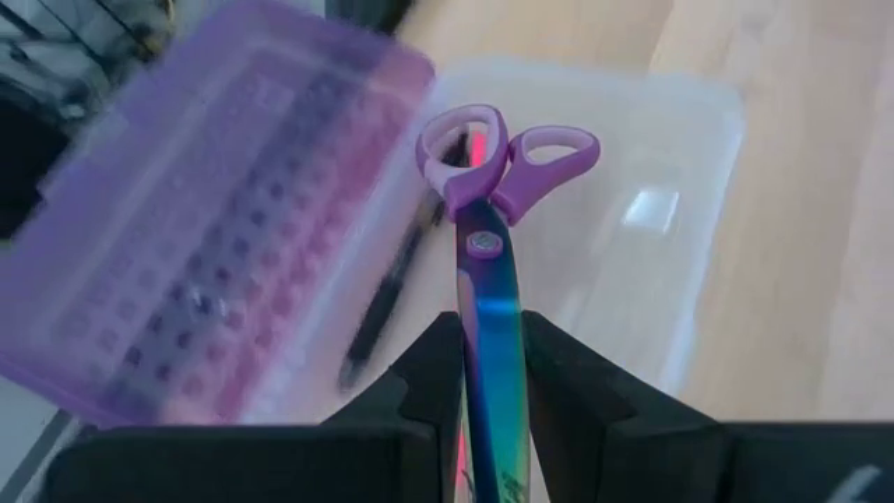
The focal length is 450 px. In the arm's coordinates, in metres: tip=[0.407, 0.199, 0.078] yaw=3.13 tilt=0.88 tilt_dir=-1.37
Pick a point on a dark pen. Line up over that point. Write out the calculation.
Dark pen: pixel (393, 299)
Going straight down, the gripper lands at: (492, 333)
Offset right in the image ≈ -0.057 m
Offset up in the image ≈ 0.045 m
Image right, in the arm's axes = (cos(yaw), sin(yaw)) = (cos(3.13), sin(3.13)) = (-1.000, 0.012)
Image up, in the arm's axes = (-sin(yaw), cos(yaw)) = (-0.012, -1.000)
Move = offset right × image right + offset up × image up = -0.057 × (-1.000, 0.012) + 0.045 × (-0.012, -1.000) = (0.056, -0.046) m
Goal = tip + move = (0.407, 0.199) + (0.056, -0.046) = (0.463, 0.153) m
Distance to move = √(0.056² + (-0.046)²) = 0.072 m
Lined up before moving (within 0.02 m)? 0.072 ≥ 0.02, so no
